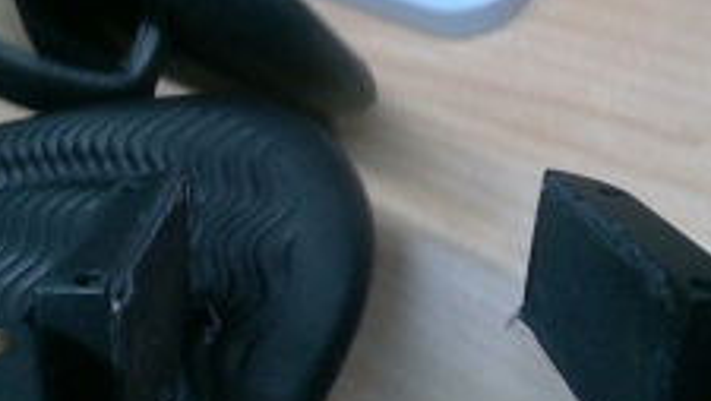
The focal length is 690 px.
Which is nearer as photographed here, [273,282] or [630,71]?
[273,282]

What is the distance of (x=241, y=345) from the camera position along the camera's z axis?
123 millimetres

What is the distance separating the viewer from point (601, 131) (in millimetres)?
203

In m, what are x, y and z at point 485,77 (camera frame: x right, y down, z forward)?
(0.041, -0.039, 0.224)

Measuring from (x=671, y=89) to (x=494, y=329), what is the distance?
9.2 cm

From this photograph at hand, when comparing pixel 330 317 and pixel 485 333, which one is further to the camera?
pixel 485 333

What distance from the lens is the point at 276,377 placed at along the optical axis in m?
0.12

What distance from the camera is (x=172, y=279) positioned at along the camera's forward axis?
9.2cm

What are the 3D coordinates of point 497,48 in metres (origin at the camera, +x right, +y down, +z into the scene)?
(0.046, -0.050, 0.230)

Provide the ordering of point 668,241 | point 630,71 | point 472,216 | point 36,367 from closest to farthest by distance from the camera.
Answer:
point 36,367
point 668,241
point 472,216
point 630,71

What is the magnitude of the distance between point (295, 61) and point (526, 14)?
112 mm

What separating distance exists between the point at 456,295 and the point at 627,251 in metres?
0.10

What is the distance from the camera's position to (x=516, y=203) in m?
0.19

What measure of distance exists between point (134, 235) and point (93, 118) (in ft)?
0.35

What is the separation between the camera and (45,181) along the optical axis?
0.18 m

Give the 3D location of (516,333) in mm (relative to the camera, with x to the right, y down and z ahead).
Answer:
(39, 32, 172)

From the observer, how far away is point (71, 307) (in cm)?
6.8

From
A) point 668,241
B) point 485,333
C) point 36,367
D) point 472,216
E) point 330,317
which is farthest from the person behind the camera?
point 472,216

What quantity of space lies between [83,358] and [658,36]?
0.674 feet

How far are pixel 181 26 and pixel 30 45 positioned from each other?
0.509 feet

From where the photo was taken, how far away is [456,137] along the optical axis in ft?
0.69

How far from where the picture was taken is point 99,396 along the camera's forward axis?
0.07 m

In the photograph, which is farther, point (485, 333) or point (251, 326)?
point (485, 333)
